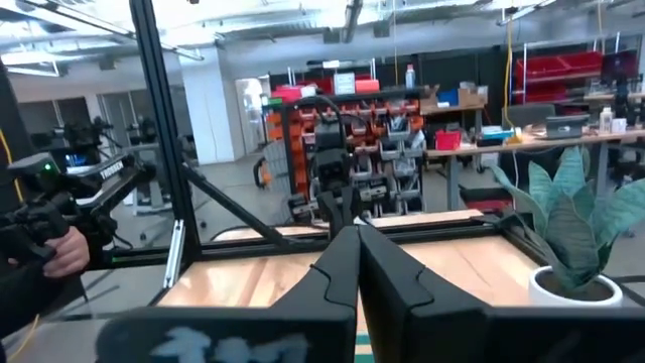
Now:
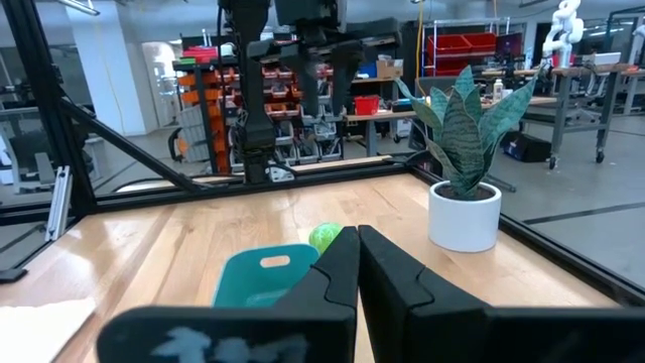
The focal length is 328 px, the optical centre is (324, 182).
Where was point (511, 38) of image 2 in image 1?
[622, 57]
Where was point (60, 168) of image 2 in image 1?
[177, 222]
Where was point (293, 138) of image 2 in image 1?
[372, 173]
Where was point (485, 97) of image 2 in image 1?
[589, 127]
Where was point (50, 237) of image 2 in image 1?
[167, 284]
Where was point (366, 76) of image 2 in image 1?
[446, 104]
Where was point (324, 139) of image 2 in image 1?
[402, 175]
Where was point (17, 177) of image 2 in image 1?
[136, 202]
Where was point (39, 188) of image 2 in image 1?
[151, 211]
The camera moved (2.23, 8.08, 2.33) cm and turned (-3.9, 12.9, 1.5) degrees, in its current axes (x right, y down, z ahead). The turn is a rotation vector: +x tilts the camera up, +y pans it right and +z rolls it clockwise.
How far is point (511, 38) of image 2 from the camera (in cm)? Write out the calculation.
Match in image 1: (622, 57)
Lens distortion: small
Corrected for the turn = (622, 57) rotated by (3.9, -12.9, -1.5) degrees = (511, 46)
Parallax in y = 46 - 38 = 8 px, too small to triangulate
Estimated depth ≈ 357.8 cm
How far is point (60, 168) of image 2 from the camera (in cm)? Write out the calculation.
Match in image 1: (177, 222)
Lens distortion: small
Corrected for the turn = (177, 222) rotated by (3.9, -12.9, -1.5) degrees = (79, 209)
Parallax in y = 209 - 168 = 41 px
Pixels from centre = 209 - 182 = 27 px
Depth = (focal length × move down - pixels from centre × move ahead) / parallax = (328 × 8.08 - 27 × 2.33) / 41 = (2650.24 - 62.91) / 41 = 2587.33 / 41 = 63.1 cm
